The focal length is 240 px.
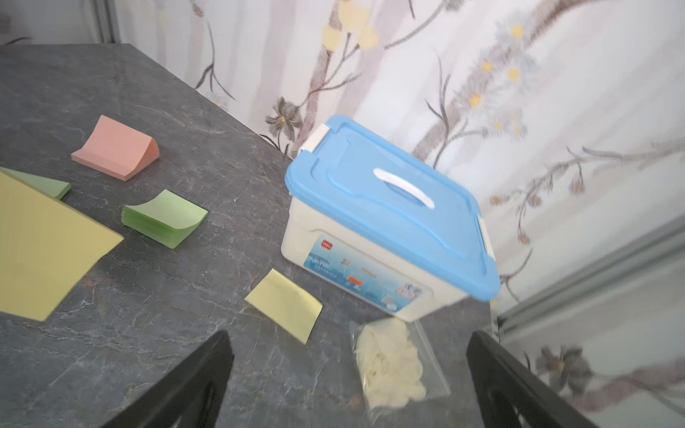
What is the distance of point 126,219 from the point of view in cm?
34.3

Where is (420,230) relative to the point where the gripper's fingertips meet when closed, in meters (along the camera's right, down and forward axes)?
(0.105, -0.019, 0.257)

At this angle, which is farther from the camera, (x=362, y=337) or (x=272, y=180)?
(x=272, y=180)

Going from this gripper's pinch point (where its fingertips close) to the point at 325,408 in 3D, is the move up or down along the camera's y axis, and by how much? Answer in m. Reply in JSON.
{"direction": "down", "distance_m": 0.196}

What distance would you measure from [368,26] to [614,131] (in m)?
0.45

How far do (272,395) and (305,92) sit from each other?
0.52m

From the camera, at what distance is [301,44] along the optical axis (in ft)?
1.64

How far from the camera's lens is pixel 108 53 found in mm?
583

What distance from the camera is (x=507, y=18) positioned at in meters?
0.38

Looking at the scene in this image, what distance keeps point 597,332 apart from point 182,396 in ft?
2.14

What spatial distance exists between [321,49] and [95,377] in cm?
56.3

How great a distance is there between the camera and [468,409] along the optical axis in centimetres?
40.2

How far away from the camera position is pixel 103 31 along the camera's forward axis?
59.5 centimetres

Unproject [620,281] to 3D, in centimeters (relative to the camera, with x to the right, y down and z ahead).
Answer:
(50.9, 13.0, 45.0)

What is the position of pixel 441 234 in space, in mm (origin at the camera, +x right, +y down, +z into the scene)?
(141, 38, 365)

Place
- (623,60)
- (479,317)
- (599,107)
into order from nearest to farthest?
1. (623,60)
2. (599,107)
3. (479,317)

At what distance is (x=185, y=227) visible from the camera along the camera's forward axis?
1.254ft

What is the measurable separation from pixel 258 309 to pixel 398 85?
44.7cm

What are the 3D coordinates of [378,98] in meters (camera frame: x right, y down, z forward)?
(0.061, -0.209, 0.496)

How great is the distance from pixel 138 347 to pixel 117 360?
18 millimetres

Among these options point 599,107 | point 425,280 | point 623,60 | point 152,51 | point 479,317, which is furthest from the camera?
point 152,51

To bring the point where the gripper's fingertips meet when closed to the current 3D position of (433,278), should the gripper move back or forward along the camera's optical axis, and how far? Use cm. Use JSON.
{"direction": "forward", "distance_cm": 23.2}

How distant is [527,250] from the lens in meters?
0.53

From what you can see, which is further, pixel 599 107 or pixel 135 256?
pixel 599 107

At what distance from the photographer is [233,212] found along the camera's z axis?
0.45m

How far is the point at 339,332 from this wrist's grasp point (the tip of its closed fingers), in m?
0.33

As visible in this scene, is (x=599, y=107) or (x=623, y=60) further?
(x=599, y=107)
